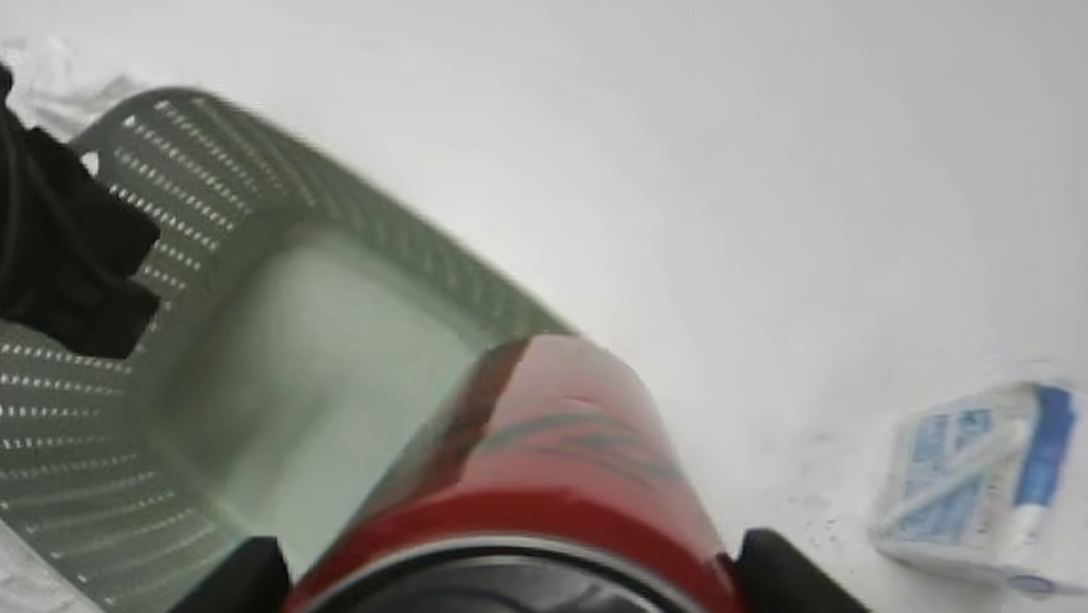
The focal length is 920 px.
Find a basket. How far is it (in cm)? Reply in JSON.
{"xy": [319, 321], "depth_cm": 40.2}
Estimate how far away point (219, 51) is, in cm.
41.7
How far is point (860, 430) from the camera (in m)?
0.394
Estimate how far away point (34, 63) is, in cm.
40.9
